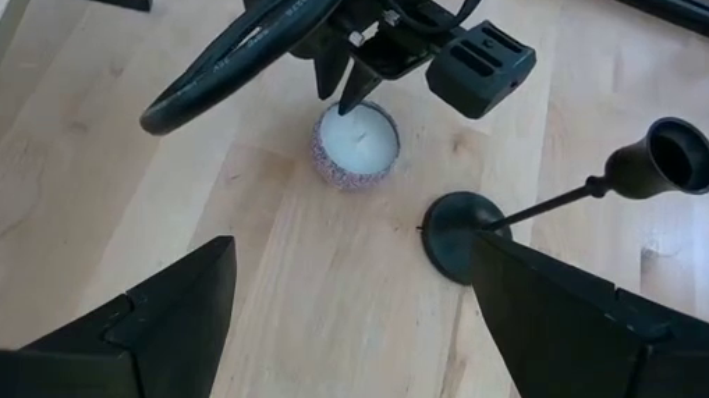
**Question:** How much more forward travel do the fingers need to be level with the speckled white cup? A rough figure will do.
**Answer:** Around 19 cm

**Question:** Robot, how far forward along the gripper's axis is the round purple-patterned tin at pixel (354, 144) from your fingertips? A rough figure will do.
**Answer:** Around 20 cm

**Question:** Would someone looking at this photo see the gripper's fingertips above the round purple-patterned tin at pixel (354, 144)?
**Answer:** No

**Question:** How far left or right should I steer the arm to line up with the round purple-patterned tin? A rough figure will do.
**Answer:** Right: 2 cm

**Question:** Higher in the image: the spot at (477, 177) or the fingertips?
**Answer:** The spot at (477, 177)

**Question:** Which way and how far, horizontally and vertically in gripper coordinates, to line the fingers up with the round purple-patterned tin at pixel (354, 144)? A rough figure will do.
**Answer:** Right: 2 cm, then down: 3 cm

